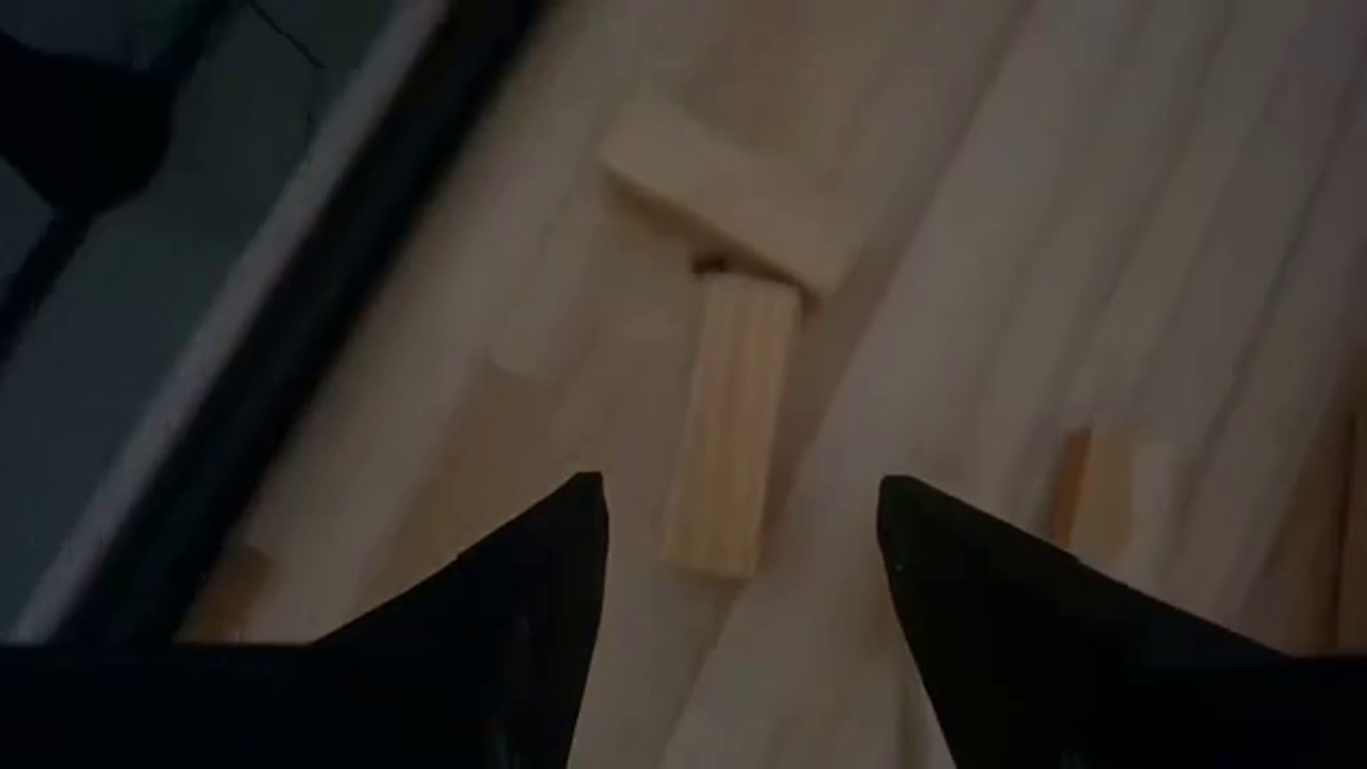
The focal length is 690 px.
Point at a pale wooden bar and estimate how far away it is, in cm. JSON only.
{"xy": [729, 419], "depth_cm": 18.6}
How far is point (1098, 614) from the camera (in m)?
0.06
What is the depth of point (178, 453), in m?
0.18
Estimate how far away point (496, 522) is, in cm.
18.6
